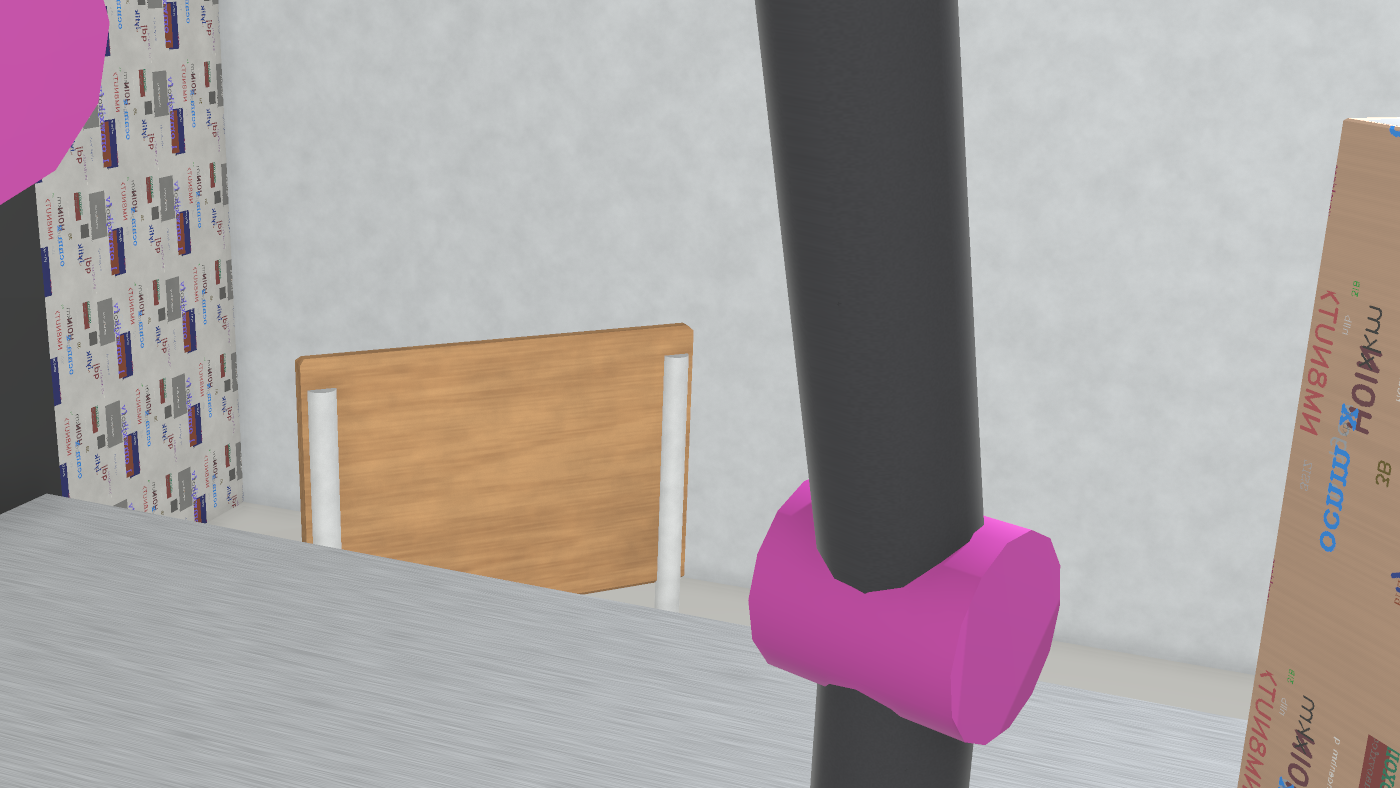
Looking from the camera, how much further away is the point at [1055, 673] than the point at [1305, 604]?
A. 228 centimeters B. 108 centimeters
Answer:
A
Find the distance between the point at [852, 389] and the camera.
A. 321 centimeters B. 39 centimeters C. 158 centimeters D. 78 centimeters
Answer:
B
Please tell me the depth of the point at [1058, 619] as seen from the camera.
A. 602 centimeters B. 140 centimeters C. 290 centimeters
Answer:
C
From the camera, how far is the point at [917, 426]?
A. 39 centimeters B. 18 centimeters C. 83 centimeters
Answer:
A
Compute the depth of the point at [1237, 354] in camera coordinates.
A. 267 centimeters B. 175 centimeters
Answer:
A
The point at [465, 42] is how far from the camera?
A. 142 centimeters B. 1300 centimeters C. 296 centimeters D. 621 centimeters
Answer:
C
